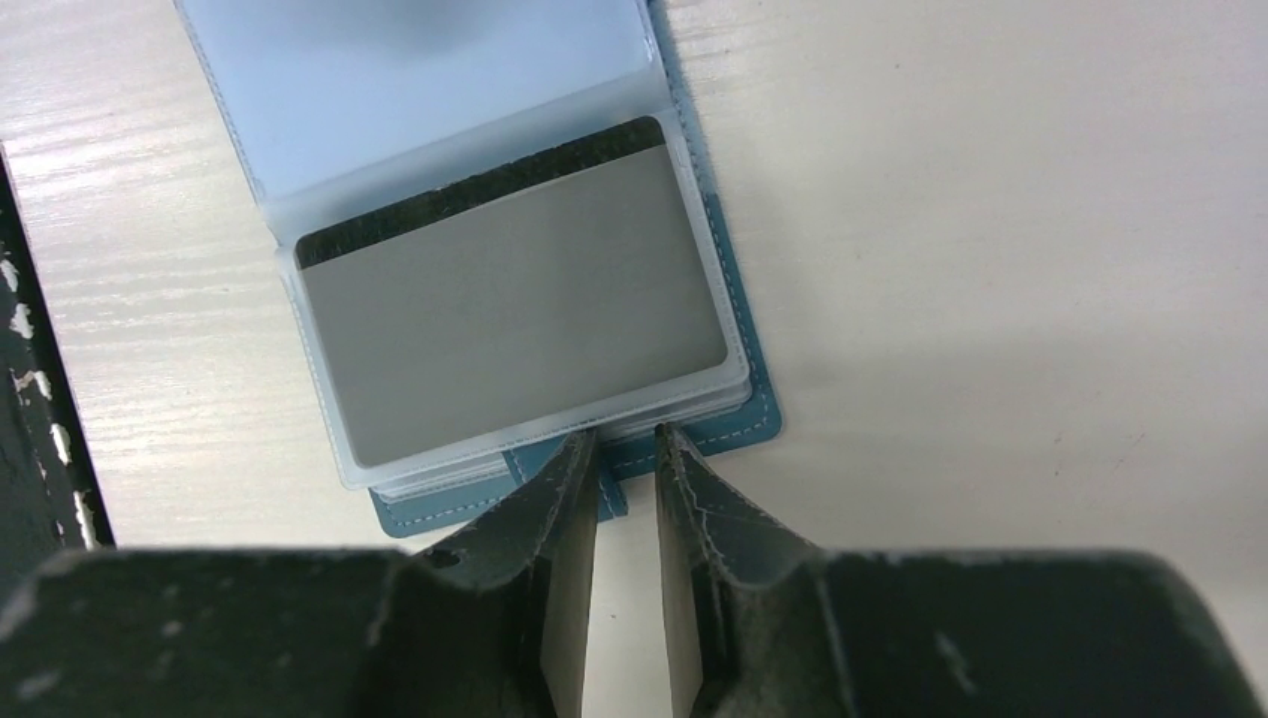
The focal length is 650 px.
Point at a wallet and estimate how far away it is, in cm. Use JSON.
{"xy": [468, 142], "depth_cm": 14.0}
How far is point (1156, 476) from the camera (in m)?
0.145
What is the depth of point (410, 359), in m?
0.140
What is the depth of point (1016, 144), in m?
0.136
